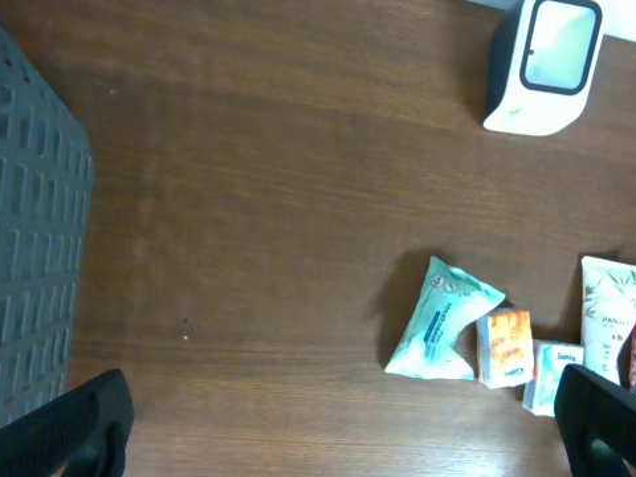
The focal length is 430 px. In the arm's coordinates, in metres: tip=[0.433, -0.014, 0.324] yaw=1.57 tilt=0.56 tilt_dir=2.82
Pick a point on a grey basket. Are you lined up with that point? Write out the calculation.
Grey basket: pixel (5, 146)
Going straight down, the gripper lands at: (280, 297)
Offset right in the image ≈ -0.151 m
Offset up in the image ≈ 0.089 m
Image right, in the arm's axes = (cos(yaw), sin(yaw)) = (cos(1.57), sin(1.57)) = (0.001, 1.000)
Image up, in the arm's axes = (-sin(yaw), cos(yaw)) = (-1.000, 0.001)
Move = offset right * image right + offset up * image up = -0.151 * (0.001, 1.000) + 0.089 * (-1.000, 0.001) = (-0.089, -0.151) m
Target = tip + move = (0.433, -0.014) + (-0.089, -0.151) = (0.344, -0.165) m
Length of the move = sqrt((-0.089)^2 + (-0.151)^2) = 0.175 m
Lined up (within 0.02 m)? 0.175 >= 0.02, so no
